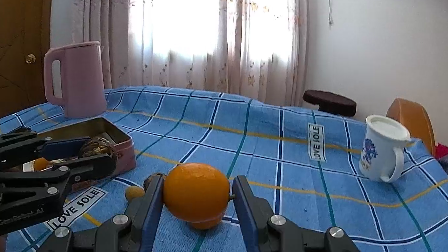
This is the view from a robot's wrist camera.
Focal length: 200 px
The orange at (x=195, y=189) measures 38mm across.
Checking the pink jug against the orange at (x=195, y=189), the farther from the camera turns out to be the pink jug.
